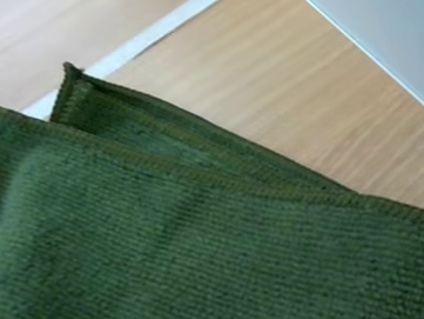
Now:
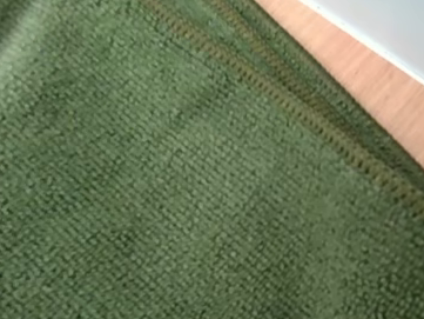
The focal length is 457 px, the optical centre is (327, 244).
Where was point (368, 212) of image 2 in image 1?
moved
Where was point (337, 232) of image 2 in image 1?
moved
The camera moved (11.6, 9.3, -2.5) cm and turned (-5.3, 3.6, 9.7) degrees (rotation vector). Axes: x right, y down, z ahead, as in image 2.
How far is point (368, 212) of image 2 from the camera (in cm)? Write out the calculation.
Match in image 1: it moved, so can't triangulate
Estimated depth ≈ 12.1 cm
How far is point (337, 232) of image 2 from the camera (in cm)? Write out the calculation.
Match in image 1: it moved, so can't triangulate
Estimated depth ≈ 12.2 cm
